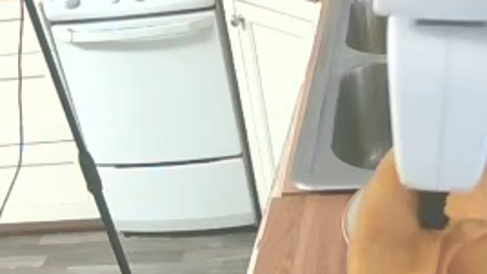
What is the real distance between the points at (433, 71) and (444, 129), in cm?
2.6
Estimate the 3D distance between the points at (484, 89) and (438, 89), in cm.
1.9
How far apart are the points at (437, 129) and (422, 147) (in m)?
0.011
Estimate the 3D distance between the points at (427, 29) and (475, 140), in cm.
5.1
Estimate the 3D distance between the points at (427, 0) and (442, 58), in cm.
2.4
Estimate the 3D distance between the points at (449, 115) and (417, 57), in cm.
2.8
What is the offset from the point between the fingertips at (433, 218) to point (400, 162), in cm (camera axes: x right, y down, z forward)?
-3.7, -3.2, -14.2
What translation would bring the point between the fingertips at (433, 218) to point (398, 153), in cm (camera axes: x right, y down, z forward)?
-3.8, -3.6, -14.5
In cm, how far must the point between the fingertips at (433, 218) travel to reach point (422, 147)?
15.7
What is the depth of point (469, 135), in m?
0.305
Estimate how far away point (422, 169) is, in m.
0.318
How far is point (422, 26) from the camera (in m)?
0.297
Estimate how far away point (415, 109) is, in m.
0.303
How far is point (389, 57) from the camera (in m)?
0.299
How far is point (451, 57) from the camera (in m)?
0.292
